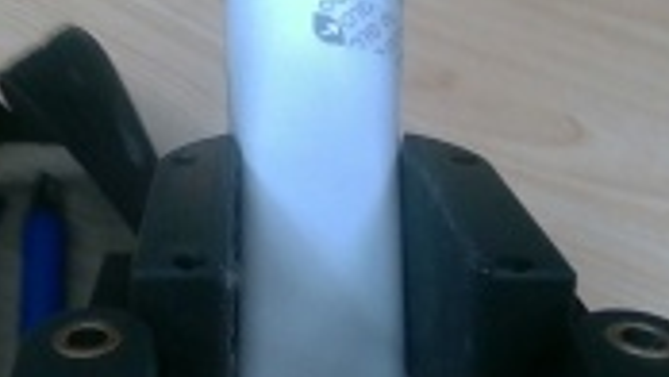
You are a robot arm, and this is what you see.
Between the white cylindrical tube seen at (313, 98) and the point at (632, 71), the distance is 199 mm.
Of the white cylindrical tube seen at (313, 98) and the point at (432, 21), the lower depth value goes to the white cylindrical tube seen at (313, 98).
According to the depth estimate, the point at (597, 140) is 261 mm from the camera.
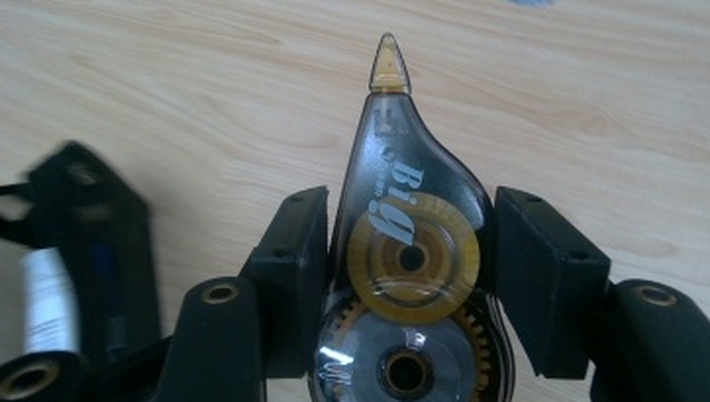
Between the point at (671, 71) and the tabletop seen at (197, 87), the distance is 287 mm.
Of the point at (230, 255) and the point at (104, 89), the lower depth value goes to the point at (230, 255).
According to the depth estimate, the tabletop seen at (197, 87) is 281 mm from the camera.
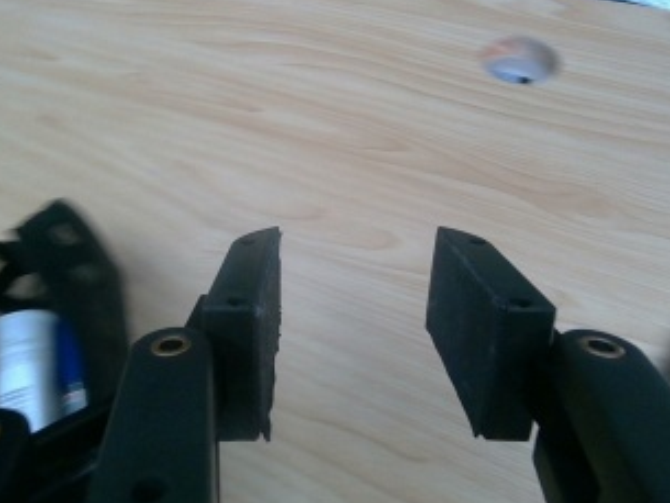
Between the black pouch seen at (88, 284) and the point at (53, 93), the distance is 216 mm.
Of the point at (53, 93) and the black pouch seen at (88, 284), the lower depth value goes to the black pouch seen at (88, 284).
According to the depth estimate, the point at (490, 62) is 320 mm from the camera.
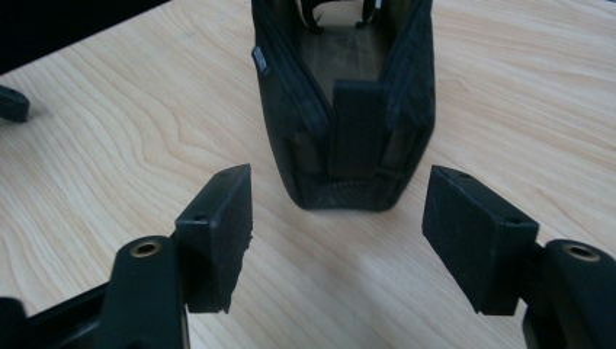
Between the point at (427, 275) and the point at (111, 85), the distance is 274 mm.
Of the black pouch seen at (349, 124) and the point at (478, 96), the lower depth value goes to the black pouch seen at (349, 124).
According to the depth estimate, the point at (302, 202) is 164 mm from the camera.
